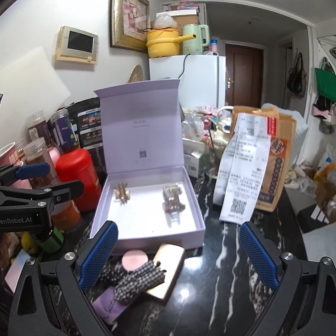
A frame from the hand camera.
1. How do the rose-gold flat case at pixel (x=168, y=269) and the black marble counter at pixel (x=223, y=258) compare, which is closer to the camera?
rose-gold flat case
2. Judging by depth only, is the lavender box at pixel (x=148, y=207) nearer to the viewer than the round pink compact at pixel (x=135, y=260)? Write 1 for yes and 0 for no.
0
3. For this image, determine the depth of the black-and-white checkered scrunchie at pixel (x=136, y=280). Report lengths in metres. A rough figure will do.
0.19
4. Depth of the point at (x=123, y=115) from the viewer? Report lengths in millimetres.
414
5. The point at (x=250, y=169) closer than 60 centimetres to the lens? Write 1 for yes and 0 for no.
1
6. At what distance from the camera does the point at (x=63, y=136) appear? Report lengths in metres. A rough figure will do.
0.36
